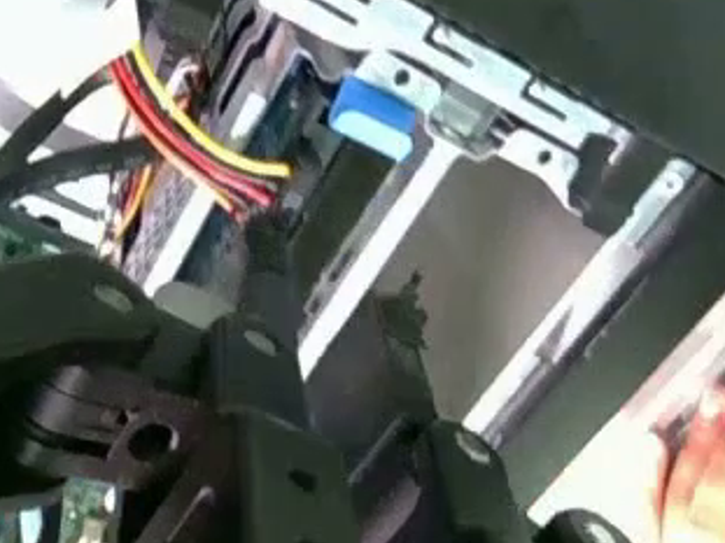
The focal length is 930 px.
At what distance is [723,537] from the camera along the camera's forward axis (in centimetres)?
43.0

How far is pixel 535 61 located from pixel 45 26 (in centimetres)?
20.6

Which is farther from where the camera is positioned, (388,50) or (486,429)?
(486,429)

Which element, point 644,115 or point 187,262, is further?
point 187,262

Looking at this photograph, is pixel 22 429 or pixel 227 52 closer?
pixel 22 429

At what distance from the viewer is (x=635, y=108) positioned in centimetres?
18.3

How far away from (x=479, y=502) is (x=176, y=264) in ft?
0.379

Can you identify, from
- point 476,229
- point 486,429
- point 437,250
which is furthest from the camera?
point 437,250

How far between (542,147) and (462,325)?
0.306 feet

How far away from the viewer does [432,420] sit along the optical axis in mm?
131

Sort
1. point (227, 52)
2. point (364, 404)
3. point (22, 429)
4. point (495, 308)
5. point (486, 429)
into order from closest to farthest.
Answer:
point (22, 429) → point (364, 404) → point (486, 429) → point (227, 52) → point (495, 308)

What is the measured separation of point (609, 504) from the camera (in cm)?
48.1

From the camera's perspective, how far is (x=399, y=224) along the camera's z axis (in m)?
0.207

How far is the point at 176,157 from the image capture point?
0.194m

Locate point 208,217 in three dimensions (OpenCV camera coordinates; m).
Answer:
(-0.035, -0.012, 0.208)

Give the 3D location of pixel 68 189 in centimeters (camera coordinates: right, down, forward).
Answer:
(-11.0, -3.1, 34.1)

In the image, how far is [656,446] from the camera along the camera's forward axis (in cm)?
45.9

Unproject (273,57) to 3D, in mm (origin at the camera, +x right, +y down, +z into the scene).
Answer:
(-19, -46, 204)

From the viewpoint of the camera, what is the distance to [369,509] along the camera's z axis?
125 mm

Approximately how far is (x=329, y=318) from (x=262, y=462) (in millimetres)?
126

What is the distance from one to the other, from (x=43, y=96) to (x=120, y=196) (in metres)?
0.070

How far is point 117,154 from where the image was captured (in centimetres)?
21.5
